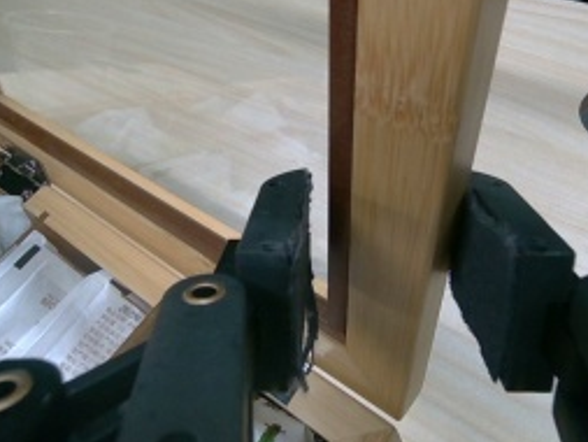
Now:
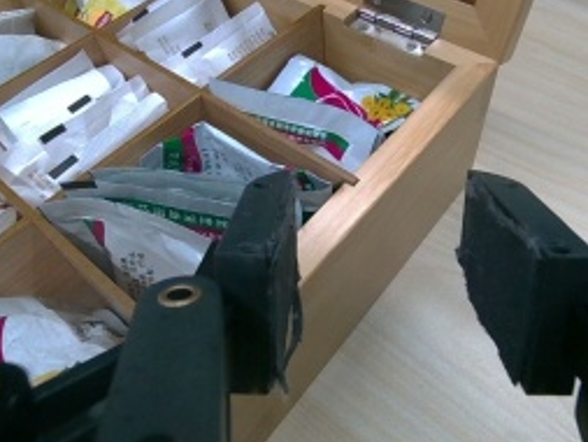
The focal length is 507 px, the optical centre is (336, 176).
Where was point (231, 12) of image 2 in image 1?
[83, 270]
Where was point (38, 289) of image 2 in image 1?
out of view
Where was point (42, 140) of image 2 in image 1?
out of view
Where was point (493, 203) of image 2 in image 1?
on the gripper
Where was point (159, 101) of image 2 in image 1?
out of view
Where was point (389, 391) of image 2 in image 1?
out of view
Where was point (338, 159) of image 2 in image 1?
out of view
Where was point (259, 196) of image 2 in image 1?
on the gripper
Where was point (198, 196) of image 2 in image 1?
out of view
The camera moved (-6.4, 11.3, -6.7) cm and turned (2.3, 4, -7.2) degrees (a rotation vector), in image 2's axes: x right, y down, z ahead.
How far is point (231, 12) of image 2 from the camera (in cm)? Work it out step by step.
Same point in image 1: (83, 270)
Lens distortion: small
Without the rotation = (83, 270) rotated by (-2.3, -4, 7.2) degrees = (23, 259)
Disparity in y = 259 − 12 = 247 px
Pixels from centre = 259 − 176 = 83 px
Depth = (focal length × move down − pixels from centre × move ahead) ÷ disparity = (507 × 11.3 − 83 × (-6.7)) ÷ 247 = (5729.1 − (-556.1)) ÷ 247 = 6285.2 ÷ 247 = 25.4 cm
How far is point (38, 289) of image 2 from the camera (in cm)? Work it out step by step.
Same point in image 1: out of view, so can't triangulate
Estimated depth ≈ 16.4 cm
